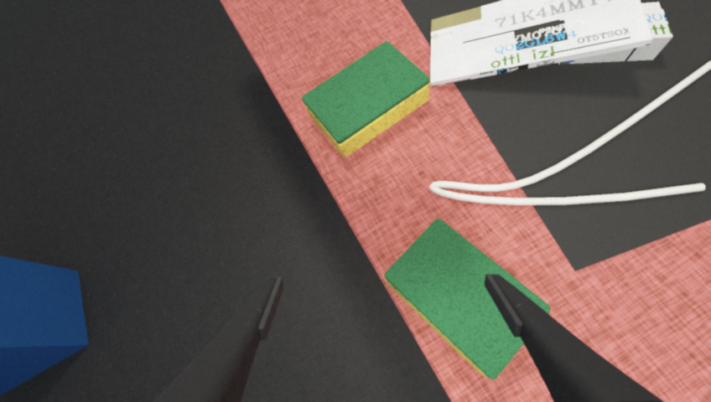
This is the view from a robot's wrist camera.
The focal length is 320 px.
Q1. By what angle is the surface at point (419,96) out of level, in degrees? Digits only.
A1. 89

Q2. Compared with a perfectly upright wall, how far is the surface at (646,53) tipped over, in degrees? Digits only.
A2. 0

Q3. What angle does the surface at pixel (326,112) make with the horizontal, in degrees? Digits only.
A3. 0

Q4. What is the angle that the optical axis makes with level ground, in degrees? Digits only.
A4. 66

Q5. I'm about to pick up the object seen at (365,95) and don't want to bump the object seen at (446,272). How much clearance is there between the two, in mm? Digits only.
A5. 113

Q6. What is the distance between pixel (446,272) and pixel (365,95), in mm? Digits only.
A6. 184

